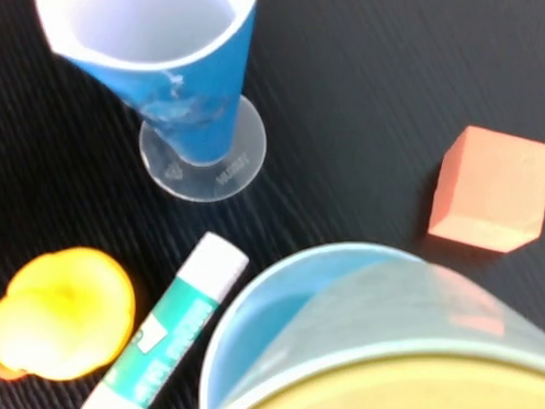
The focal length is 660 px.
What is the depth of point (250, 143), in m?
0.29
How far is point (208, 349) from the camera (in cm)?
27.6
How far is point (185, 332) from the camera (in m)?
0.27
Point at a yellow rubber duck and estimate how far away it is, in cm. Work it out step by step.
Pixel: (61, 324)
Edge pixels: (60, 251), (60, 379)
Apparent size = 379 - 251 = 128 px
Physical size ≈ 4.9 cm
Distance = focal length × physical size / apparent size = 660 × 4.9 / 128 = 25.3 cm
